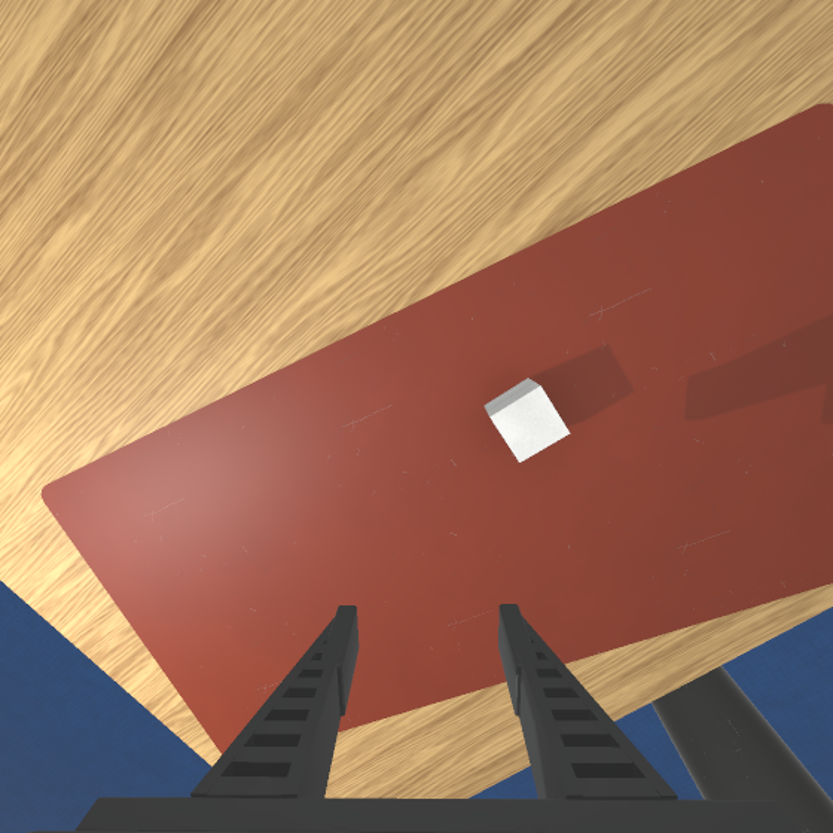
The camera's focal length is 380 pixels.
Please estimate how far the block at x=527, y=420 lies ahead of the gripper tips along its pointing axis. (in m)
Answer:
0.076 meters from the fingertips.
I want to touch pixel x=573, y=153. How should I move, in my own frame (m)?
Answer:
0.075 meters to the right, 0.195 meters up and 0.100 meters forward, relative to the hand.
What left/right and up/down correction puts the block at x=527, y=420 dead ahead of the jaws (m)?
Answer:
Jog 0.052 meters to the right and 0.060 meters up.
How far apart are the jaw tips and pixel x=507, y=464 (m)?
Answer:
0.121 meters in a straight line.
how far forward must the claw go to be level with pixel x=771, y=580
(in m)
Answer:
0.101 meters from the fingertips.
